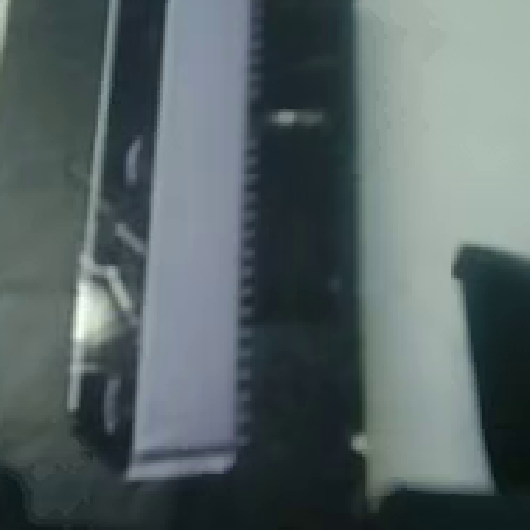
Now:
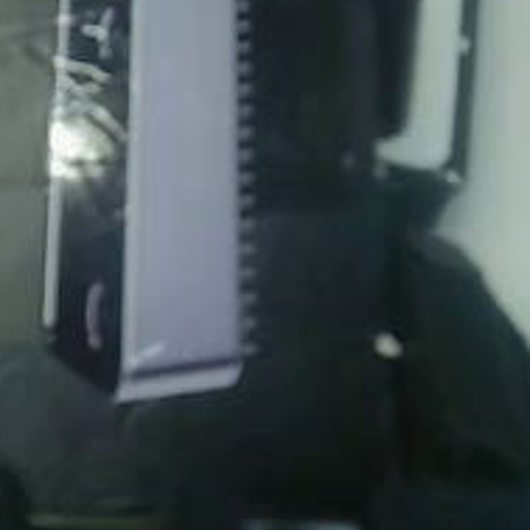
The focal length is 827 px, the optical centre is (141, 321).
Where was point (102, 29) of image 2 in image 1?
moved
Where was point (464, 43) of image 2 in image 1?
out of view
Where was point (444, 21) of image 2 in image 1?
out of view
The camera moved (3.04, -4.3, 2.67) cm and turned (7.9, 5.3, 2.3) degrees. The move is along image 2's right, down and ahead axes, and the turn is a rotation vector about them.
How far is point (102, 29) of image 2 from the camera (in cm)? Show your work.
In image 1: it moved, so can't triangulate
Depth by eye ≈ 10.3 cm
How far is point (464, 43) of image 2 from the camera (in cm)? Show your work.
In image 1: out of view, so can't triangulate
Depth by eye ≈ 15.0 cm
